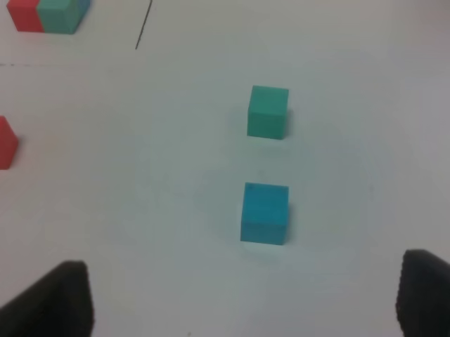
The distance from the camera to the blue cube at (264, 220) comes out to 15.0 inches.
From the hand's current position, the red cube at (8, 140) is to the left.
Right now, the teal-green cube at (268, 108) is 14.3 inches from the gripper tips.
